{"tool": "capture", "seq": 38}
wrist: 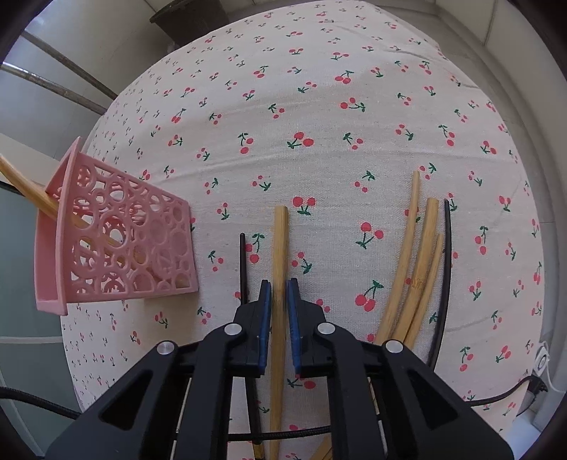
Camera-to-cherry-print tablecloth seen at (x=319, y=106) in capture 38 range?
approximately 13.5 cm
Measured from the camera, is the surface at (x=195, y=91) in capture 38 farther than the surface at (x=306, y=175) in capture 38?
yes
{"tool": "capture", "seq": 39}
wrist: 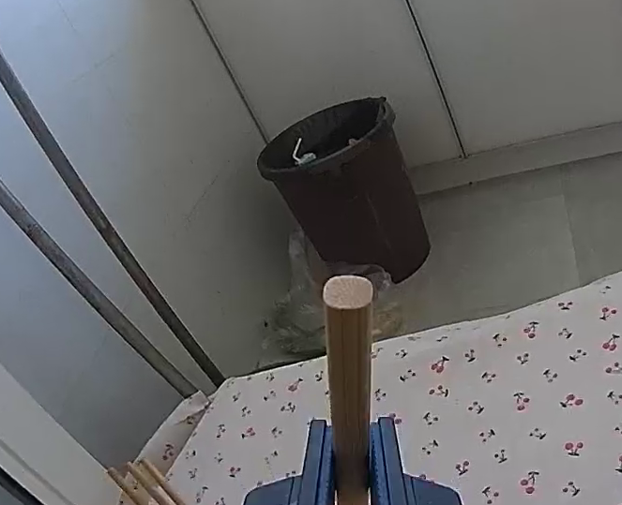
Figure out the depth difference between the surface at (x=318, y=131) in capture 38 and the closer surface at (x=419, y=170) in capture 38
approximately 2.0 cm
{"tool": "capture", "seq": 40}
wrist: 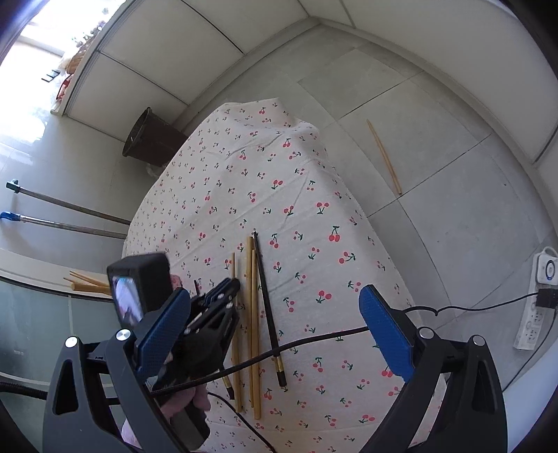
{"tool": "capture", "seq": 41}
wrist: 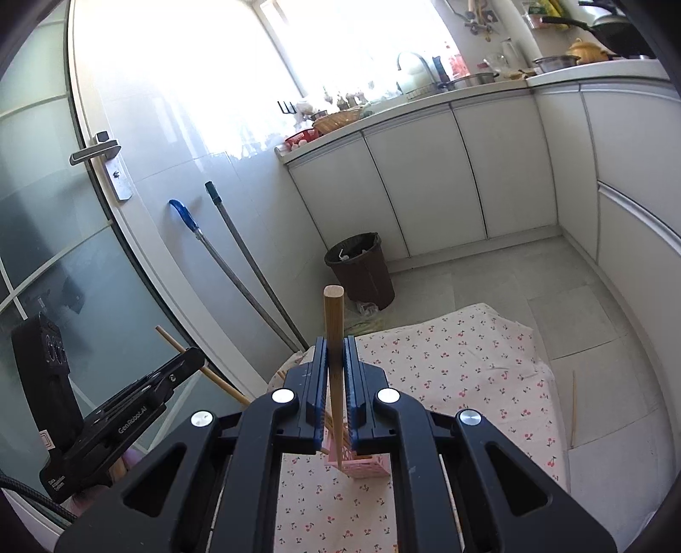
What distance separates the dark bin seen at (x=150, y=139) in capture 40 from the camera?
approximately 78.0 cm
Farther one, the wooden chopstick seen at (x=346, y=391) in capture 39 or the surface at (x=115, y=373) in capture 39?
the surface at (x=115, y=373) in capture 39
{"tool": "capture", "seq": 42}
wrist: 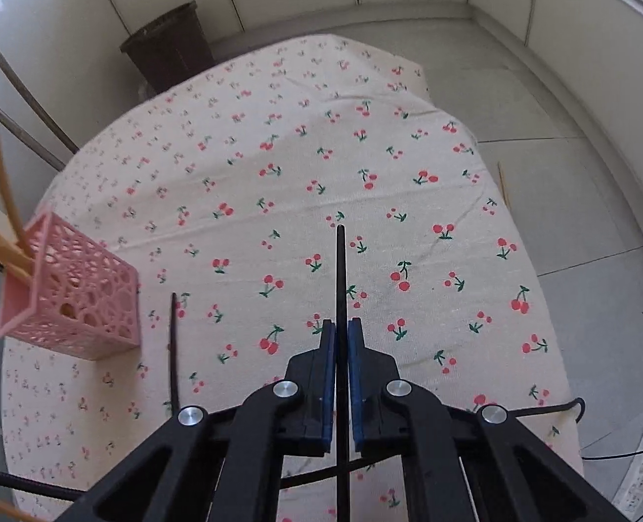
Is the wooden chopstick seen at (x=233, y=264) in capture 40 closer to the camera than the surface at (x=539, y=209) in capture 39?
yes
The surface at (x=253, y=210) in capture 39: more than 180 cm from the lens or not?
no
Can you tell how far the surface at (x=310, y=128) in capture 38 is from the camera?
approximately 13.6 cm
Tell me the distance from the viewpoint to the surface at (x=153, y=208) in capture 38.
approximately 12.0 cm
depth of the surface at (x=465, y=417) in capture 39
approximately 44.1 cm
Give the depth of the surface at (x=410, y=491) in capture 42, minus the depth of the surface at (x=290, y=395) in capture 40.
-15.0 cm
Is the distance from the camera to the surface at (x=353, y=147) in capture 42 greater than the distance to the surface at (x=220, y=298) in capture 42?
yes
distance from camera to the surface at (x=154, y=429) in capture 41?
approximately 34.9 cm
